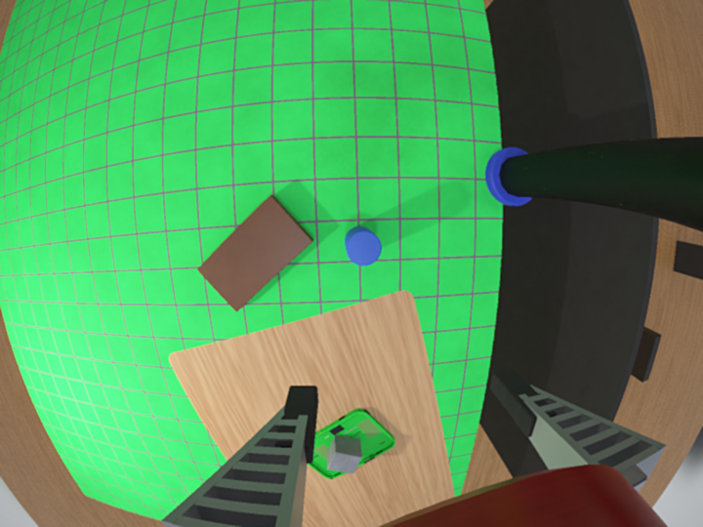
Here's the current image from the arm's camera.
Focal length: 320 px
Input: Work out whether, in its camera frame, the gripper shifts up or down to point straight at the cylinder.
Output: up
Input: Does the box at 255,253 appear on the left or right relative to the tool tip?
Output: left
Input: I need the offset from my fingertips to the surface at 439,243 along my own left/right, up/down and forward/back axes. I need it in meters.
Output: right 0.122 meters, up 0.006 meters, forward 0.358 meters
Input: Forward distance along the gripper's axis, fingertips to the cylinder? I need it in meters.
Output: approximately 0.286 meters
